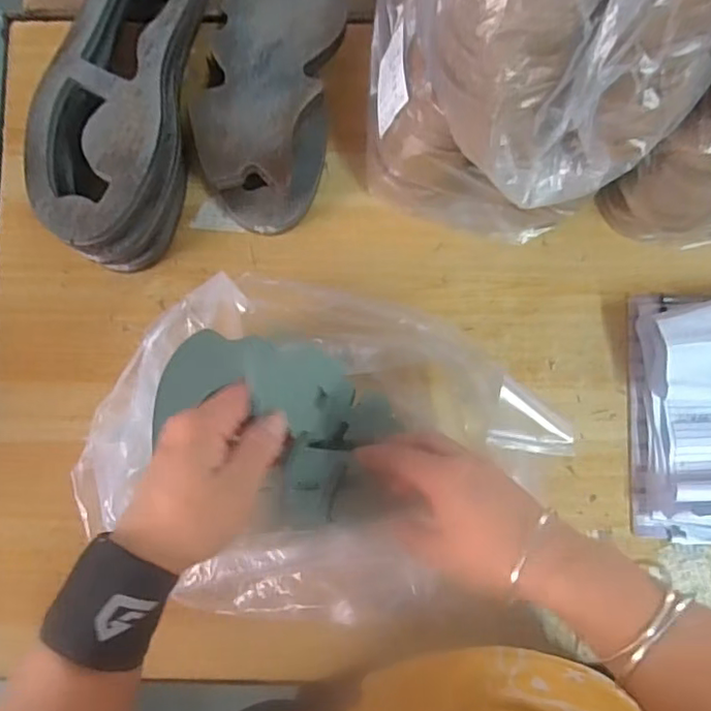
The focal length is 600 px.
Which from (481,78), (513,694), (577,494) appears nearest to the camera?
(513,694)

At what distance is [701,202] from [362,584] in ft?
1.344

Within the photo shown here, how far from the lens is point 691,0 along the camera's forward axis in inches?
14.60

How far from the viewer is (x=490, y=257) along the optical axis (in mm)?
578

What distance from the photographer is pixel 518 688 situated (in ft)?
1.066

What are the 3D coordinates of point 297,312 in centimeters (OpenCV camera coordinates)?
(-4.4, -2.8, 45.3)

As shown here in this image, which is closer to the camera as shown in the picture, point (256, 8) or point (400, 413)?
point (400, 413)

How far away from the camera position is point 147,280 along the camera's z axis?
1.831 ft

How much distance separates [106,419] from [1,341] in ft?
0.554

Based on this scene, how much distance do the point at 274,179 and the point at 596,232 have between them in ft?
0.965

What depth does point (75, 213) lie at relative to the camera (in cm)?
49.8

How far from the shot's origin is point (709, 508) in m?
0.495

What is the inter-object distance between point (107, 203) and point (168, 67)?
0.409 feet

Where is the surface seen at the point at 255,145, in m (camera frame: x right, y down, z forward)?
(-0.085, -0.170, 0.539)

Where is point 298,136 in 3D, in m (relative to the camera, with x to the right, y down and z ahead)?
(-0.052, -0.187, 0.573)

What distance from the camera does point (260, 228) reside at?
55.6 centimetres

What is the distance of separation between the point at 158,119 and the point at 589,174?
336mm

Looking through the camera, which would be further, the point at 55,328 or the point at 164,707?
the point at 55,328

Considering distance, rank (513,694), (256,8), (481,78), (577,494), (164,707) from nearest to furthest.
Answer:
(513,694) → (481,78) → (164,707) → (577,494) → (256,8)

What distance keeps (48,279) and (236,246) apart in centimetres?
16.9

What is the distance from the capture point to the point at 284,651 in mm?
485

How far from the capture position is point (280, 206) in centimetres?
54.7

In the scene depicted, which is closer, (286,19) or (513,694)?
(513,694)
